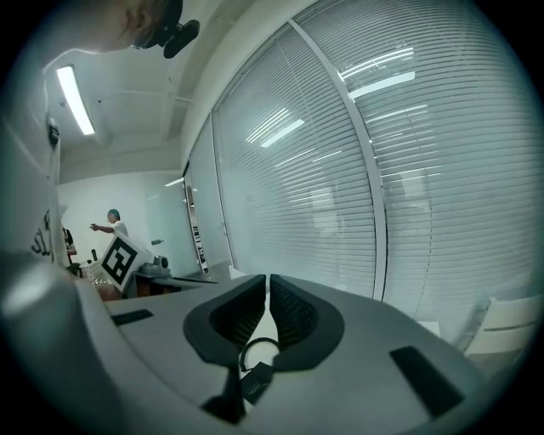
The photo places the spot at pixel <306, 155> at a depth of 0.516 meters.
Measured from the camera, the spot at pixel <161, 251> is 2.180 meters away.
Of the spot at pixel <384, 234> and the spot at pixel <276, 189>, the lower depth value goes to the spot at pixel <384, 234>.
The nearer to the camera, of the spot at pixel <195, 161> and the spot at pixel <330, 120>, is the spot at pixel <330, 120>.
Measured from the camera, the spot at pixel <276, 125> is 0.590 meters away.
